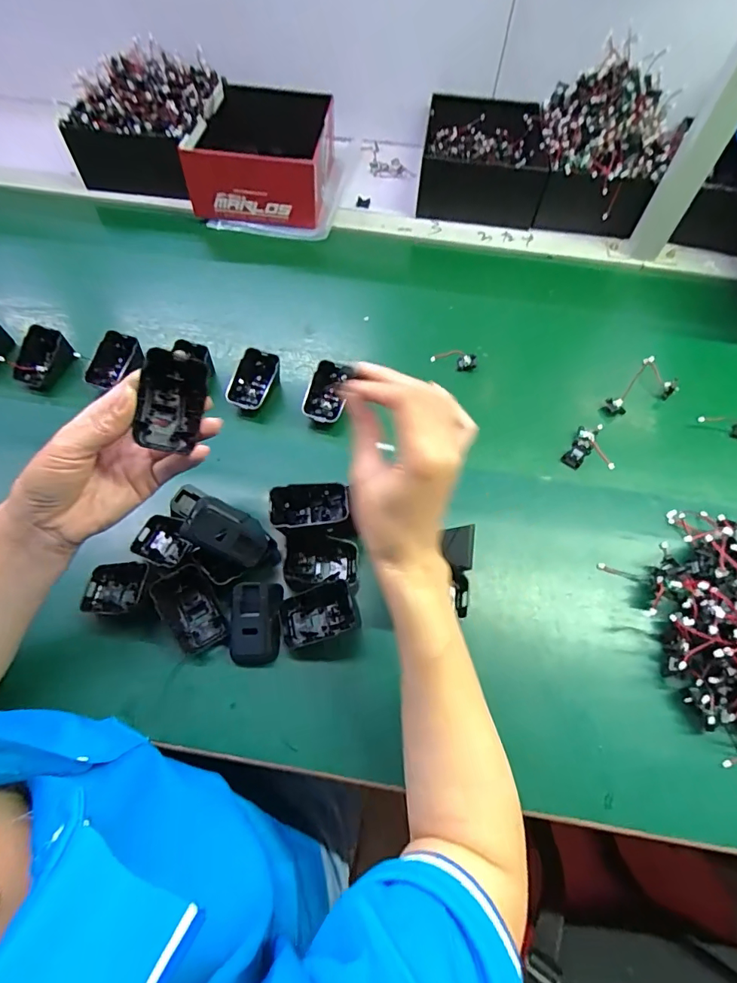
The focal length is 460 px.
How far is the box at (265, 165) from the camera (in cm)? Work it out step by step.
Edges: (178, 154), (334, 154)
True size ≈ 24.0 cm
Size in pixels = 334 − 178 = 156 px
Distance from the camera = focal length × true size ÷ size in pixels = 460 × 24.0 ÷ 156 = 70.8 cm
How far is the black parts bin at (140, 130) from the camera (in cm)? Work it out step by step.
Edges: (65, 113), (211, 113)
True size ≈ 23.3 cm
Size in pixels = 211 − 65 = 146 px
Distance from the camera = focal length × true size ÷ size in pixels = 460 × 23.3 ÷ 146 = 73.4 cm
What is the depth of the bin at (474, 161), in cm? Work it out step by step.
Edges: (422, 157), (548, 172)
True size ≈ 20.2 cm
Size in pixels = √((548 − 422)² + (172 − 157)²) = 127 px
Distance from the camera = focal length × true size ÷ size in pixels = 460 × 20.2 ÷ 127 = 73.2 cm
